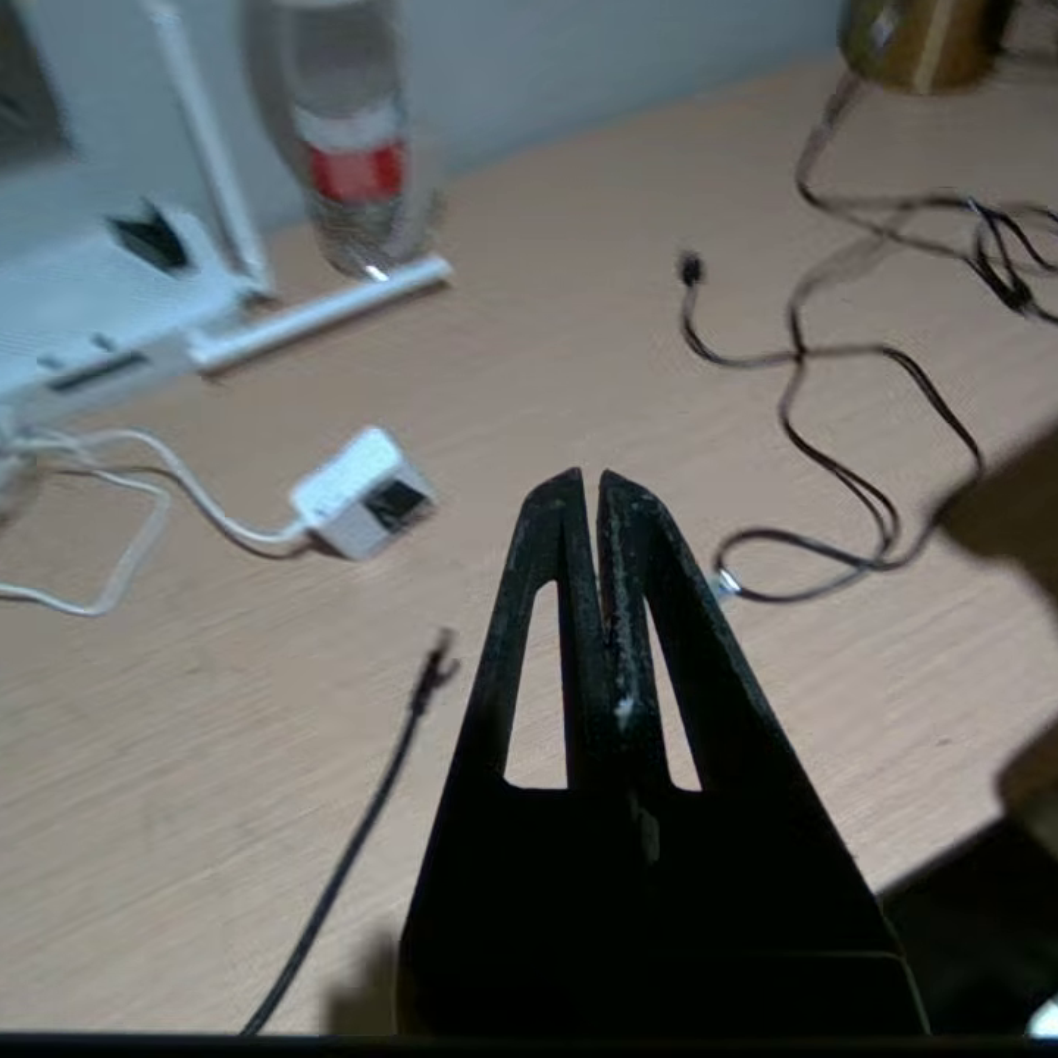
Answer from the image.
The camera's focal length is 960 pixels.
How far is the adapter from me, looking through this camera? Answer in a sentence. The depth is 48.4cm.
How wide is the adapter, so I know how far to open the claw? Answer in a sentence. It's about 6.3cm across.
